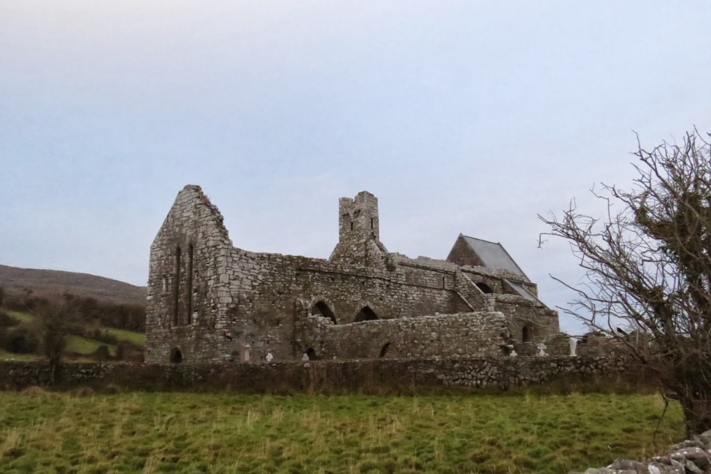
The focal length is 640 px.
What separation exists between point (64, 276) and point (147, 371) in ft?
218

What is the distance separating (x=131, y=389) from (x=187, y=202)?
28.9 ft

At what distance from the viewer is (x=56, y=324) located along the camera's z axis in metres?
21.3

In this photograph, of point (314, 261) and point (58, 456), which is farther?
point (314, 261)

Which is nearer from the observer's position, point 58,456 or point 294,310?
point 58,456

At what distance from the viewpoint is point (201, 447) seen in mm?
11352

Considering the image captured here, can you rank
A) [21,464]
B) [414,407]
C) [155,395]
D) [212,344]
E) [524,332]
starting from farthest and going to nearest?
1. [524,332]
2. [212,344]
3. [155,395]
4. [414,407]
5. [21,464]

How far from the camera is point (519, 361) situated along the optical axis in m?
15.4

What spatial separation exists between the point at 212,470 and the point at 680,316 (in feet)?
24.7

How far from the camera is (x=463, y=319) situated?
2014 cm

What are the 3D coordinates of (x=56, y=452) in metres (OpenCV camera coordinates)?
(-5.20, 3.75, 11.17)

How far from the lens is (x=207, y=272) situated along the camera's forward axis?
22.9 m

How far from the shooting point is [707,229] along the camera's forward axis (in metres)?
9.38

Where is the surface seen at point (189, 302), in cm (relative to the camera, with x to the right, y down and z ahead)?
(-614, 242, 2370)

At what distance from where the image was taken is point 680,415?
11719 millimetres

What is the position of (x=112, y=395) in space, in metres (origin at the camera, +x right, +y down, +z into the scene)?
(-6.42, 4.20, 16.98)

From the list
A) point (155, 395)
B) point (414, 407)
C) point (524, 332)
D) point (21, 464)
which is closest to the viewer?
point (21, 464)

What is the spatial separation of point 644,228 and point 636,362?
2.14m

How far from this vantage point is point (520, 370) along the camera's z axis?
15.4 metres

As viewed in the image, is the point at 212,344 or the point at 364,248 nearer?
the point at 212,344

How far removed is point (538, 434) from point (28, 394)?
13.2 metres

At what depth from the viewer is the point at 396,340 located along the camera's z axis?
70.9 ft

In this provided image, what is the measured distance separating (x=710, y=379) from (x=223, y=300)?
16.0 meters
